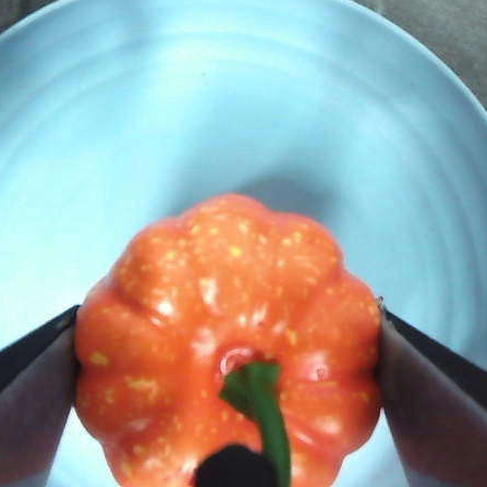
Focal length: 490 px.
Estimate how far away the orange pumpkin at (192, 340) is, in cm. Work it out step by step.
True size ≈ 7.0 cm
Opposite edges: (75, 340), (377, 340)
Size in pixels = 377 - 75 = 302 px
Depth = focal length * true size / size in pixels = 490 * 7.0 / 302 = 11.4 cm
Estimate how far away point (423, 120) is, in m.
0.154
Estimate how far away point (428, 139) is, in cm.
15.6
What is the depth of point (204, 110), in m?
0.167
